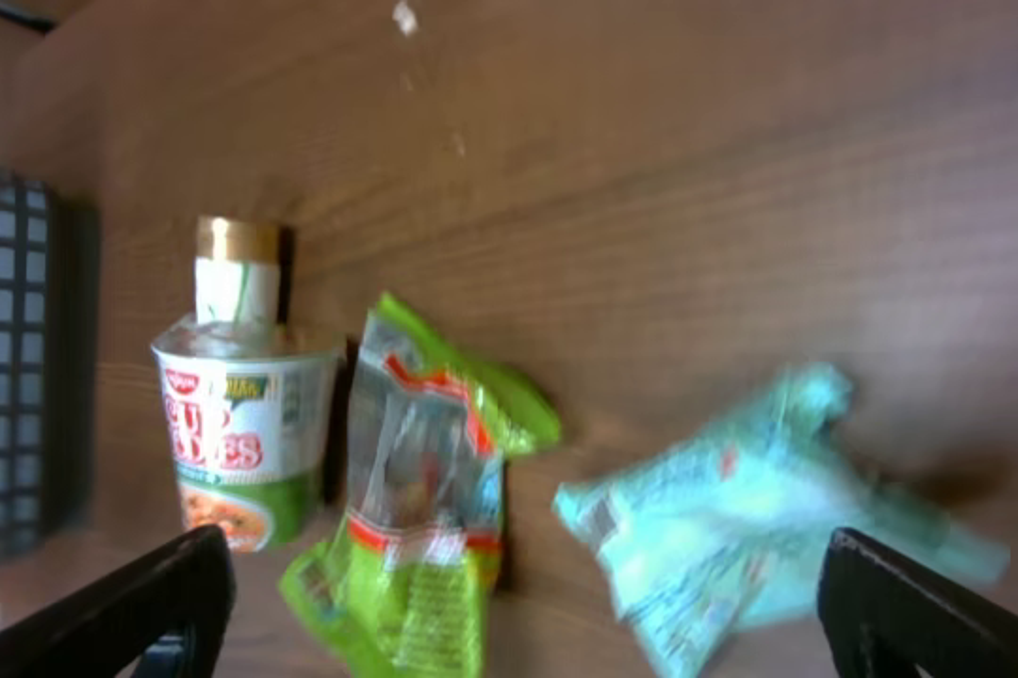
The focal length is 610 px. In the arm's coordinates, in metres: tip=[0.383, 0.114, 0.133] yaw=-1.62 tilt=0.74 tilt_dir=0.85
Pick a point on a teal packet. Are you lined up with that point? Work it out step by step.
Teal packet: at (706, 526)
Where the gripper would land, going straight down: (734, 455)
Error right in the image ~ -0.011 m
Error up in the image ~ -0.025 m
Image right, in the arm's axes = (cos(yaw), sin(yaw)) = (cos(-1.62), sin(-1.62)) = (-0.049, -0.999)
Image up, in the arm's axes = (-sin(yaw), cos(yaw)) = (0.999, -0.049)
Move = error right * image right + error up * image up = -0.011 * (-0.049, -0.999) + (-0.025) * (0.999, -0.049) = (-0.024, 0.012) m
Target = tip + move = (0.383, 0.114) + (-0.024, 0.012) = (0.359, 0.126) m
Length of the move = sqrt((-0.024)**2 + 0.012**2) = 0.027 m
Lined up (within 0.02 m)? 0.027 >= 0.02, so no
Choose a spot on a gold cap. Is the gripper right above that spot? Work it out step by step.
Gold cap: at (240, 242)
Where the gripper would land, going straight down: (734, 455)
Error right in the image ~ -0.295 m
Error up in the image ~ 0.092 m
Image right, in the arm's axes = (cos(yaw), sin(yaw)) = (cos(-1.62), sin(-1.62)) = (-0.049, -0.999)
Image up, in the arm's axes = (-sin(yaw), cos(yaw)) = (0.999, -0.049)
Move = error right * image right + error up * image up = -0.295 * (-0.049, -0.999) + 0.092 * (0.999, -0.049) = (0.106, 0.290) m
Target = tip + move = (0.383, 0.114) + (0.106, 0.290) = (0.489, 0.404) m
Length of the move = sqrt(0.106**2 + 0.290**2) = 0.309 m
Lined up (within 0.02 m)? 0.309 >= 0.02, so no
